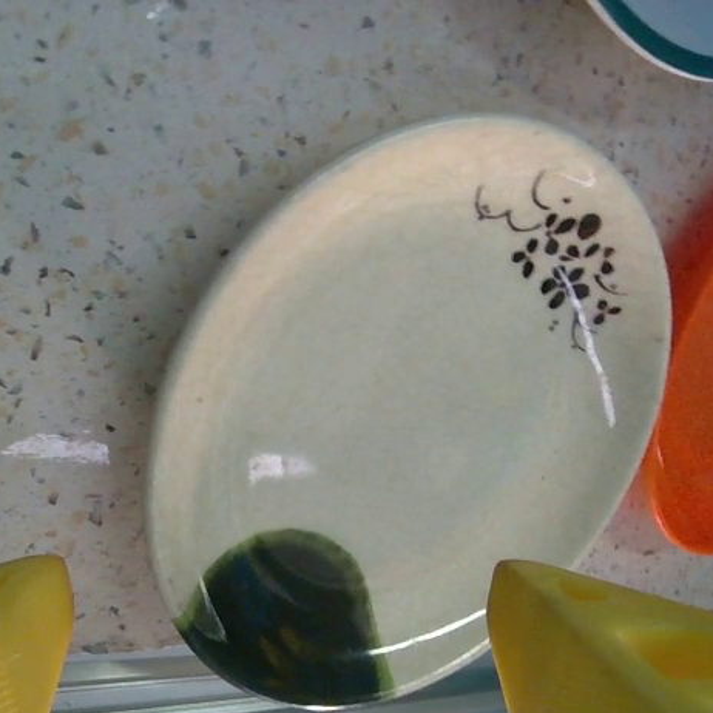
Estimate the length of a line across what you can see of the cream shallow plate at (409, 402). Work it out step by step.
True span ≈ 14.6 cm
Edges: (219, 673), (590, 149)
Span in pixels = √((590 - 219)² + (673 - 149)²) = 642 px
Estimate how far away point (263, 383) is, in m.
0.139
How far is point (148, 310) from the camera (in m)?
0.123
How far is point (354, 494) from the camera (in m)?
0.163
